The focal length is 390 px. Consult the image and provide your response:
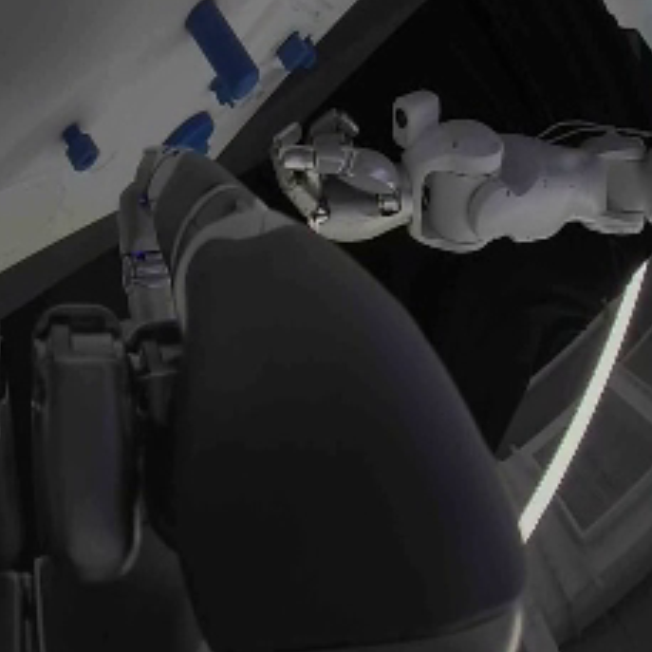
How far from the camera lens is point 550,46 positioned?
132.3cm

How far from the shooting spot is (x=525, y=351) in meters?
1.382

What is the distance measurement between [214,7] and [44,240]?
17.8 cm

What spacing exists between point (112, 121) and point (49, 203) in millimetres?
70

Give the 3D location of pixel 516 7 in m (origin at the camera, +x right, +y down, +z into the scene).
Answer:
(0.813, -0.959, 1.248)

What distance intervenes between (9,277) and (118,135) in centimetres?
14.3

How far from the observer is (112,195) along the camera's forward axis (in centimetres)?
25.3

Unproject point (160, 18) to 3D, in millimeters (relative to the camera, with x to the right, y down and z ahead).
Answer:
(-59, -95, 117)

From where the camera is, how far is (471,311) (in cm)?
122.8

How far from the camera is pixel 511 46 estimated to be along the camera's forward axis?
127.6 centimetres

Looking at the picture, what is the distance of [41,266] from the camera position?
0.252 metres

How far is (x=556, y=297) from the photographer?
1.430 metres

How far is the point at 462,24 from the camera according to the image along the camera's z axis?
3.808ft

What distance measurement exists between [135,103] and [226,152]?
1.015 ft

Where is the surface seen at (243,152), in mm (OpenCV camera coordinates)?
(-112, -197, 511)

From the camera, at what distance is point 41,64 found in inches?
3.24
